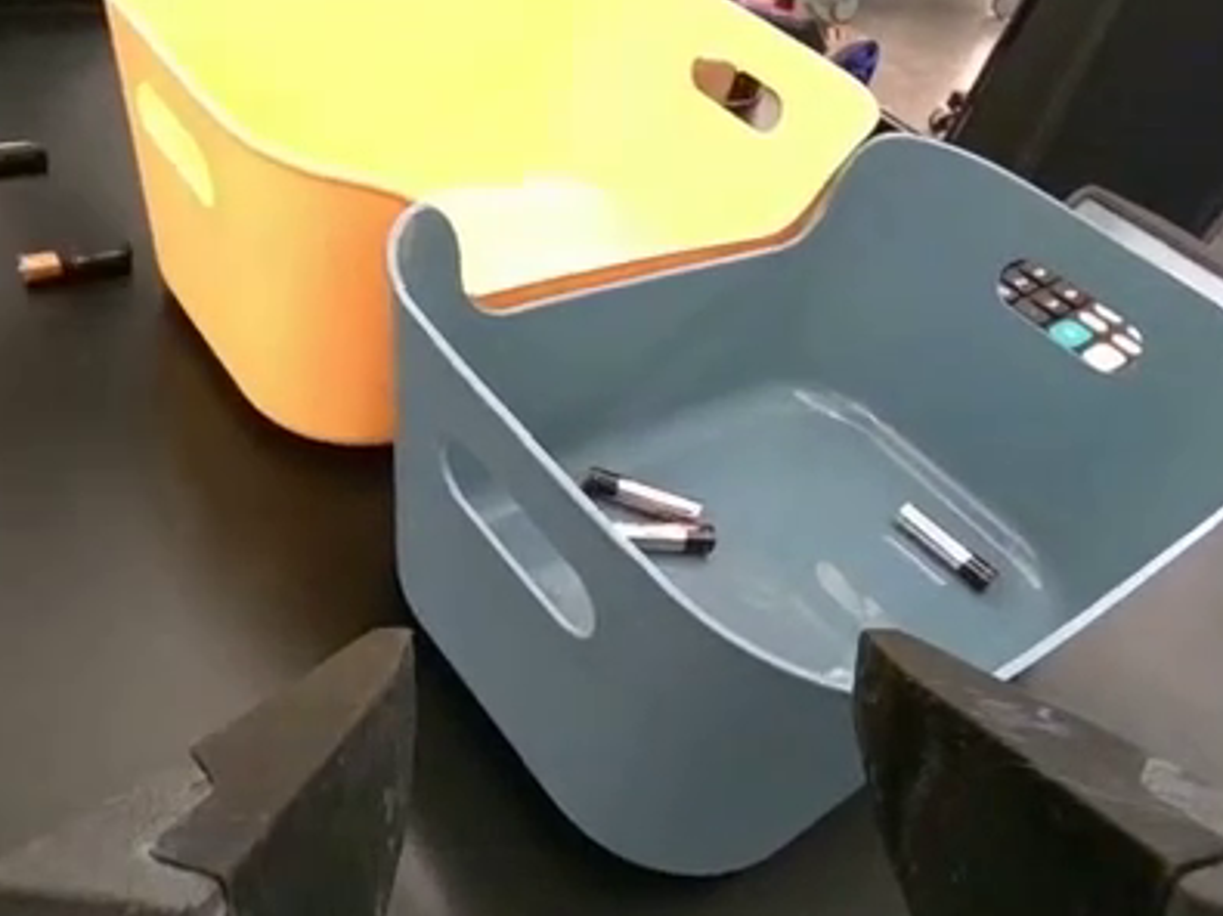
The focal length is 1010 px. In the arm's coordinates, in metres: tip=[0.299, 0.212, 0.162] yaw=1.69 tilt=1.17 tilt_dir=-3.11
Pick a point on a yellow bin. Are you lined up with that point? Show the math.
Yellow bin: at (360, 75)
Where the gripper would land if lowered straight down: below the image
Error right in the image ≈ -0.071 m
Error up in the image ≈ 0.398 m
Image right, in the arm's axes = (cos(yaw), sin(yaw)) = (cos(1.69), sin(1.69)) = (-0.119, 0.993)
Image up, in the arm's axes = (-sin(yaw), cos(yaw)) = (-0.993, -0.119)
Move = error right × image right + error up × image up = -0.071 × (-0.119, 0.993) + 0.398 × (-0.993, -0.119) = (-0.387, -0.118) m
Goal = tip + move = (0.299, 0.212) + (-0.387, -0.118) = (-0.088, 0.094) m
Distance to move = √((-0.387)² + (-0.118)²) = 0.405 m
Lined up (within 0.02 m)? 0.405 ≥ 0.02, so no
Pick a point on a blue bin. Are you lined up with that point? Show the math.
Blue bin: at (815, 379)
Where the gripper would land if lowered straight down: below the image
Error right in the image ≈ 0.147 m
Error up in the image ≈ 0.291 m
Image right, in the arm's axes = (cos(yaw), sin(yaw)) = (cos(1.69), sin(1.69)) = (-0.119, 0.993)
Image up, in the arm's axes = (-sin(yaw), cos(yaw)) = (-0.993, -0.119)
Move = error right × image right + error up × image up = 0.147 × (-0.119, 0.993) + 0.291 × (-0.993, -0.119) = (-0.306, 0.111) m
Goal = tip + move = (0.299, 0.212) + (-0.306, 0.111) = (-0.007, 0.323) m
Distance to move = √((-0.306)² + 0.111²) = 0.326 m
Lined up (within 0.02 m)? 0.326 ≥ 0.02, so no
